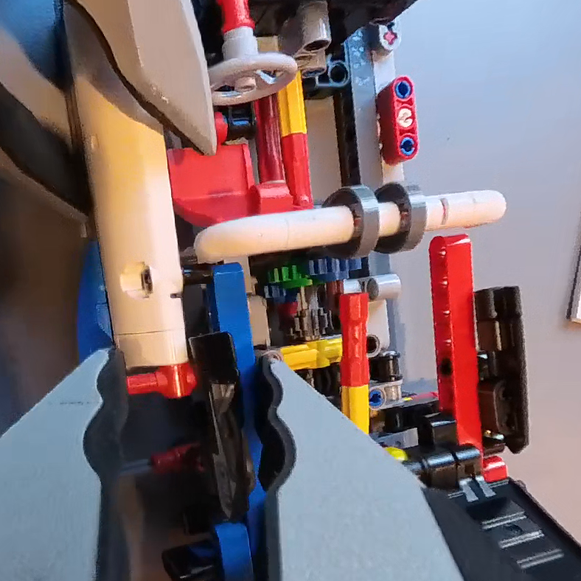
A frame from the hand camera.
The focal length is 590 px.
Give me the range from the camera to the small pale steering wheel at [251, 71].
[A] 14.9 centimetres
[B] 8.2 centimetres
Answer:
A
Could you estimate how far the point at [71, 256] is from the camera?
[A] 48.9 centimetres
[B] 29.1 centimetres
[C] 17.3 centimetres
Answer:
C
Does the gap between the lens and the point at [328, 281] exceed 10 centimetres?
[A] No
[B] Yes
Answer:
B
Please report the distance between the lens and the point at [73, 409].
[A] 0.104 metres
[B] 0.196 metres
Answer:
A
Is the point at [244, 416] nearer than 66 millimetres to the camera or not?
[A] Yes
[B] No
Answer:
B
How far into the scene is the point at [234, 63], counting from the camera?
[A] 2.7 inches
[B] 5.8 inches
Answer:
B
